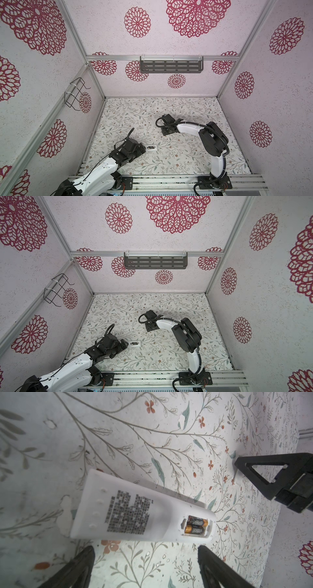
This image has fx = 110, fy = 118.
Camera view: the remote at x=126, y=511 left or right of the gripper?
For the remote at x=126, y=511, it's left.

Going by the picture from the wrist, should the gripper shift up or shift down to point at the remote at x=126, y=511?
Go up to aim at the remote at x=126, y=511.

